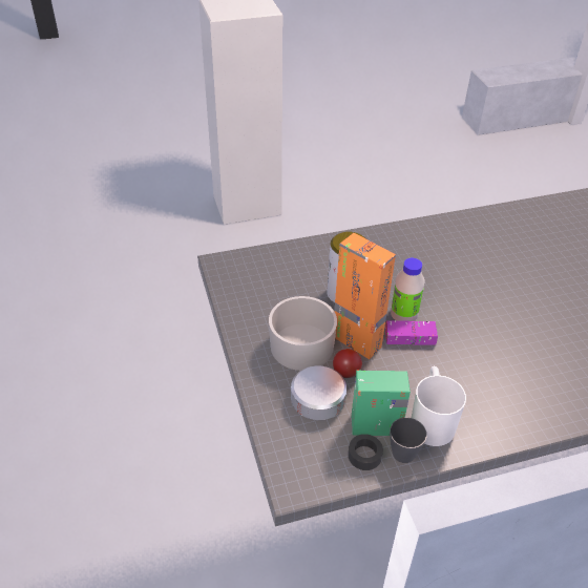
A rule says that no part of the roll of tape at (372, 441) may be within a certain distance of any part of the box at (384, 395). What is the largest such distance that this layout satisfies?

1 centimetre

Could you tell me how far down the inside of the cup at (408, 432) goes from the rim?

5 centimetres

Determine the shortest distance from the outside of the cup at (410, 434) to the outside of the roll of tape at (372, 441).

1 centimetre

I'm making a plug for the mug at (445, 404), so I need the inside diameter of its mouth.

7 centimetres

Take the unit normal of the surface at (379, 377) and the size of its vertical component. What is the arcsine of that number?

90°

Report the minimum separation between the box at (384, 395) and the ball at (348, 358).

6 centimetres

